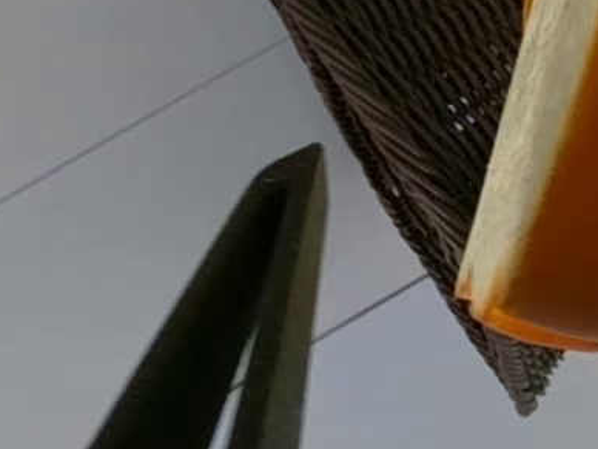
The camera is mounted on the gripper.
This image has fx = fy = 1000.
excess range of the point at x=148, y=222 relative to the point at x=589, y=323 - 49.9 cm
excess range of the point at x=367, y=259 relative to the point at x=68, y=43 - 34.7 cm
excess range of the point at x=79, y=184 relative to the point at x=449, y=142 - 19.6 cm
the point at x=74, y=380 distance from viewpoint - 73.7 cm
